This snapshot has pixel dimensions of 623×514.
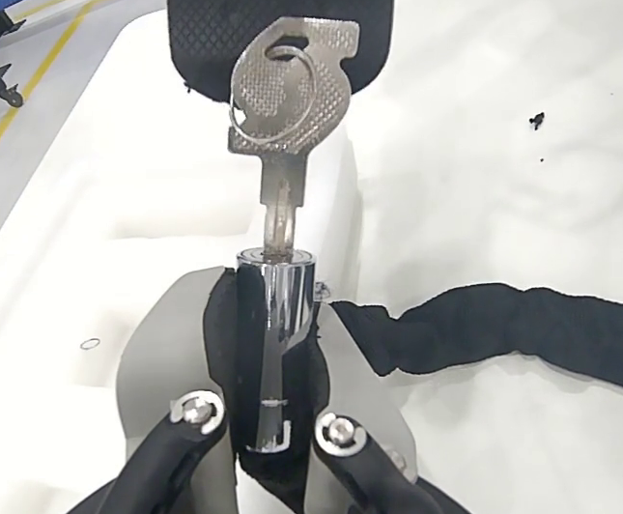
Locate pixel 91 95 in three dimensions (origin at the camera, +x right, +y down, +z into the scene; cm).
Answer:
(-23.3, -17.2, 49.0)

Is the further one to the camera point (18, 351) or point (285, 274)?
point (18, 351)

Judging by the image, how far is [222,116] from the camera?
0.40 meters

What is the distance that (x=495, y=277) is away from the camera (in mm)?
243

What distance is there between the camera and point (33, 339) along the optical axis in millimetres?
242

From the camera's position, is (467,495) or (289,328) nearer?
(289,328)

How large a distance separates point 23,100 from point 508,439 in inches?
107.39

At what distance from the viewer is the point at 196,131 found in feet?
1.29

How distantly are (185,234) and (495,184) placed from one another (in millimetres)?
187

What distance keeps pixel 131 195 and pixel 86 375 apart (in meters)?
0.13

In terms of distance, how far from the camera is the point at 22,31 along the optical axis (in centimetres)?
310.5

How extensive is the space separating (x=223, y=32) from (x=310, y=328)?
2.78 inches

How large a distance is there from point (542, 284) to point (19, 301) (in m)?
0.29

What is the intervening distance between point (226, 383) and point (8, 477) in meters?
0.17

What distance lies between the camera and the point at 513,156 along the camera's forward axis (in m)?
0.30

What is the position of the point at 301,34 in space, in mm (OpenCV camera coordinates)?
(-2, -46, 102)

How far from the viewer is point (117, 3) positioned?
2751 millimetres

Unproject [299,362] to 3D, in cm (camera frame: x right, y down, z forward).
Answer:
(-0.3, 2.4, 10.4)

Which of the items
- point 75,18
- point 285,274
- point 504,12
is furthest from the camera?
point 75,18

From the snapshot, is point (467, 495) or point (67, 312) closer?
point (467, 495)

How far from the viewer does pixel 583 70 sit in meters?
0.33

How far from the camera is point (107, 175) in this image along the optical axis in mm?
321

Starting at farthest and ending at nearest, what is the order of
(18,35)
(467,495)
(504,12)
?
(18,35)
(504,12)
(467,495)
